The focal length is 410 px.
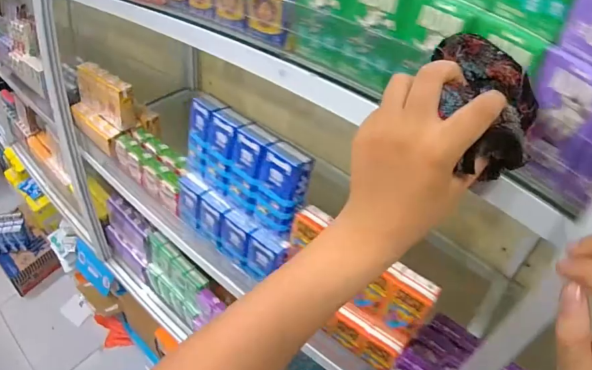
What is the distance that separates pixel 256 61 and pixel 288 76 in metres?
0.038

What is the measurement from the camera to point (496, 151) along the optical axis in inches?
9.17

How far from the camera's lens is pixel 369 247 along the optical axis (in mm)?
238

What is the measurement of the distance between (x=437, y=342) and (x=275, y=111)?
0.600m

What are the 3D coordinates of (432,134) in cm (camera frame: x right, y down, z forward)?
(7.3, -2.9, 21.5)

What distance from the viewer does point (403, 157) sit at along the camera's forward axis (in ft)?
0.738

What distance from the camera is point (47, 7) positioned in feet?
2.070

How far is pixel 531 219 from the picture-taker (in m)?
0.253

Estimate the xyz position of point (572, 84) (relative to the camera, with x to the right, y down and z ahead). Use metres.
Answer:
(0.166, -0.069, 0.207)

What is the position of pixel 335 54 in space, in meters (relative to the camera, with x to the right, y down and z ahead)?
(0.031, -0.107, 0.324)

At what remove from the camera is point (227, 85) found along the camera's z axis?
3.144 feet

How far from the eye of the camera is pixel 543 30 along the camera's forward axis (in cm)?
21.9

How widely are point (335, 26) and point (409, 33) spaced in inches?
2.49

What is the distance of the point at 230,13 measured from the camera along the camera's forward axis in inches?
14.74

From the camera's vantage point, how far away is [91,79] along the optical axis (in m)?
0.753
